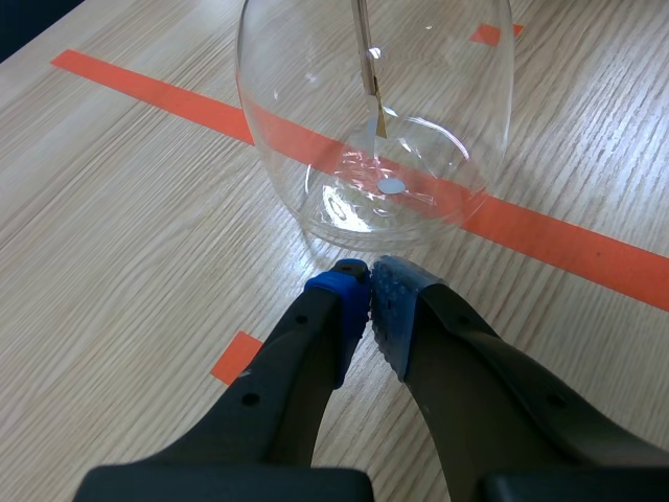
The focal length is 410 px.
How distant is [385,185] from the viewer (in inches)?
7.21

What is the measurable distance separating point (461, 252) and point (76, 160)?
237 mm

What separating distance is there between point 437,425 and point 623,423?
0.062 m

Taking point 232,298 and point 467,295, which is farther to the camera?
point 232,298

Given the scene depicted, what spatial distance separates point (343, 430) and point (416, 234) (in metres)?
0.079

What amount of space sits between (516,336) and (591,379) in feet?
0.080

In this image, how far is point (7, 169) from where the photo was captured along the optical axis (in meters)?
0.265

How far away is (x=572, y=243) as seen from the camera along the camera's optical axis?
0.492ft

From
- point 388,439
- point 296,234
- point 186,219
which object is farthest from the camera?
point 186,219

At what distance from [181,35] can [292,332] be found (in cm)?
30.3

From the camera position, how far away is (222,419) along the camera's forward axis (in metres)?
0.064

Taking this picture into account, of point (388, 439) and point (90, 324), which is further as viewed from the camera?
point (90, 324)

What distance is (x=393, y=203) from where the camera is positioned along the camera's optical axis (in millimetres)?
178

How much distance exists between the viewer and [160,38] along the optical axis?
12.18 inches

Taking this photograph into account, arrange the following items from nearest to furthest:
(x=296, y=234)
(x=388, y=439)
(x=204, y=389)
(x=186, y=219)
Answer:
(x=388, y=439) < (x=204, y=389) < (x=296, y=234) < (x=186, y=219)

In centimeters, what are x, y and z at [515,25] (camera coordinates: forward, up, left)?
(22.0, 12.7, -9.6)

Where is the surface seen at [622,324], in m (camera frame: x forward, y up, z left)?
(0.132, -0.021, -0.092)

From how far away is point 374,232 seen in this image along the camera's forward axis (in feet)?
0.566

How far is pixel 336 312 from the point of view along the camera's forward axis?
0.333 feet

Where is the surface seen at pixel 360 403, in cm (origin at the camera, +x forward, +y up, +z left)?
(13.9, -4.9, -0.8)

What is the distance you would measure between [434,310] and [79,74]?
34.2 centimetres

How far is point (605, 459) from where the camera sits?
0.055 meters

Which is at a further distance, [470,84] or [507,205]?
[470,84]
